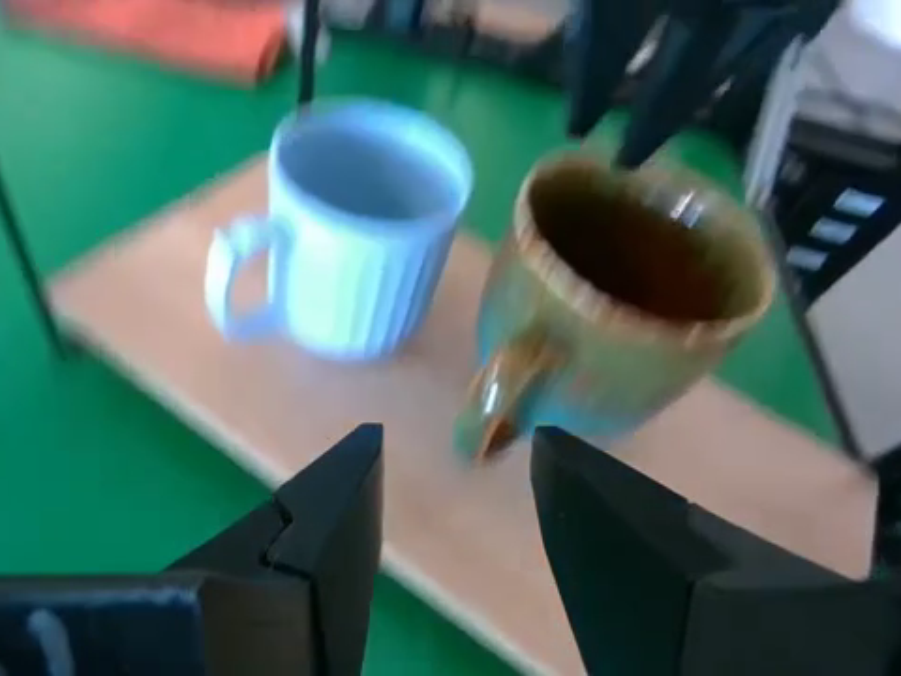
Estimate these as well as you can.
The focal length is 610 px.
How far does the TCP still need to travel forward to reach the level of the brown glazed mug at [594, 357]? (Unit: cm) Round it.
Answer: That'd be 11 cm.
How far is it from the fingertips to the handle at [488, 425]? (Unit: cm) Round it.
Answer: About 13 cm straight-line.
Which direction, left or right, aligns the end effector with the brown glazed mug?
Answer: It's right for the brown glazed mug.
